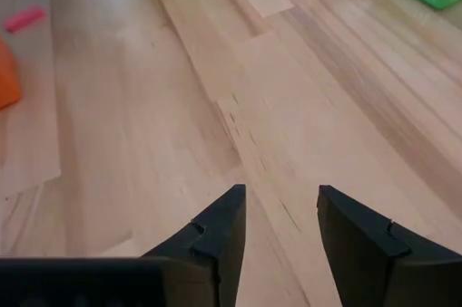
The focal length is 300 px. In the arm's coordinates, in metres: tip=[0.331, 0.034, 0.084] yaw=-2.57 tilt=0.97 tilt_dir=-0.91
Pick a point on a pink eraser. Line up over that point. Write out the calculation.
Pink eraser: at (34, 13)
Where the gripper would land: (292, 260)
Gap right in the image: about -0.308 m
Gap up in the image: about 0.306 m
Image right, in the arm's axes = (cos(yaw), sin(yaw)) = (cos(-2.57), sin(-2.57)) = (-0.841, -0.541)
Image up, in the arm's axes = (-sin(yaw), cos(yaw)) = (0.541, -0.841)
Move = gap right * image right + gap up * image up = -0.308 * (-0.841, -0.541) + 0.306 * (0.541, -0.841) = (0.425, -0.091) m
Goal = tip + move = (0.331, 0.034) + (0.425, -0.091) = (0.756, -0.057) m
Length of the move = sqrt(0.425^2 + (-0.091)^2) = 0.435 m
Lined up before moving (within 0.02 m)? 0.435 >= 0.02, so no
